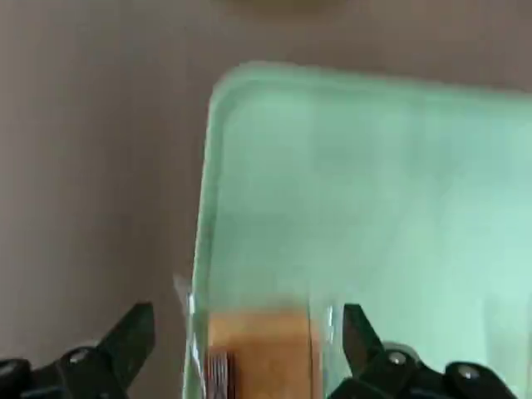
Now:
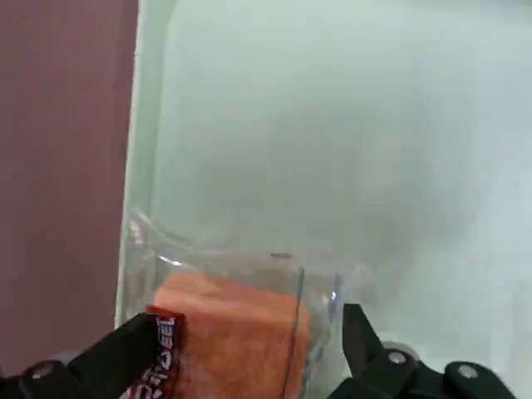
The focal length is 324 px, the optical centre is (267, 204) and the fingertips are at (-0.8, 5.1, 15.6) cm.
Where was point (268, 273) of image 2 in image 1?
[284, 301]
